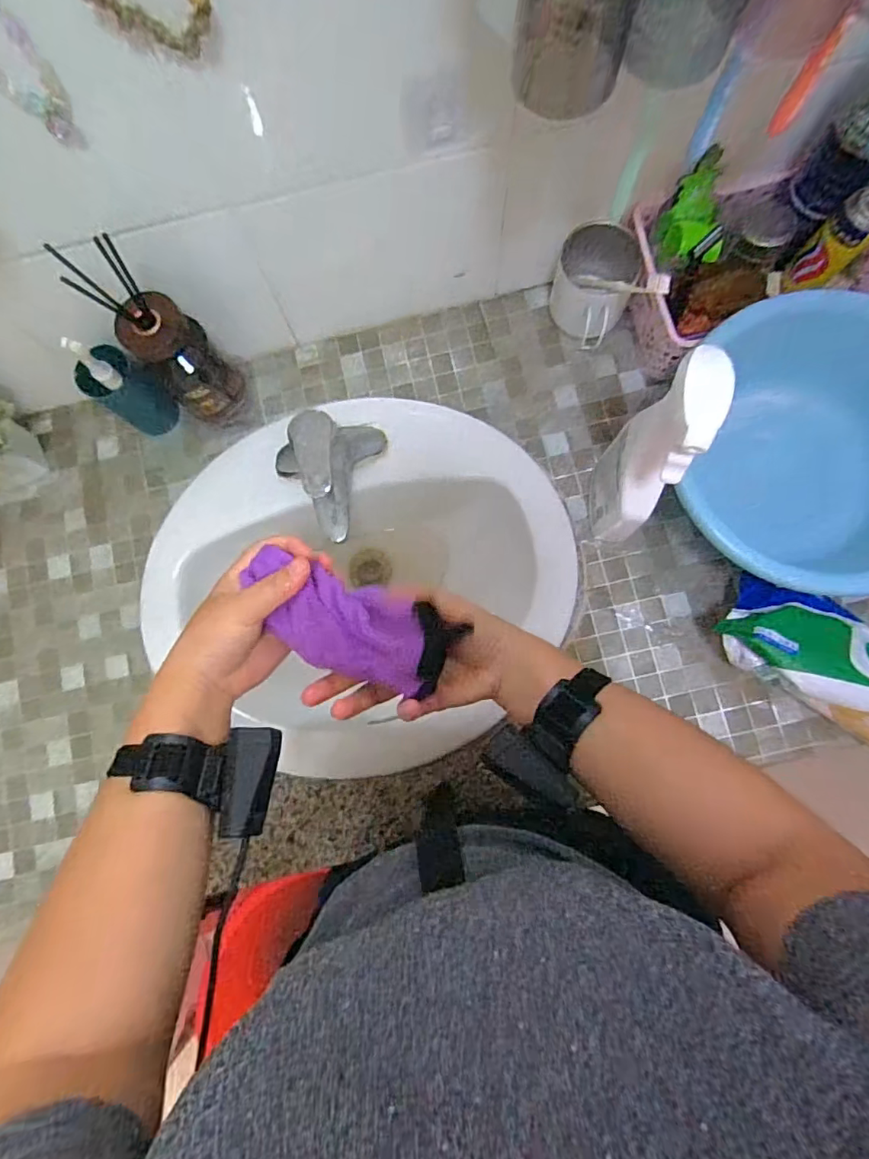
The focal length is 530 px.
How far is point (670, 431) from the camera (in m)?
0.461
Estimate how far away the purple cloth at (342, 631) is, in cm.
38.4
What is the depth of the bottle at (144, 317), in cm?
54.9
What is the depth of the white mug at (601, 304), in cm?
59.2
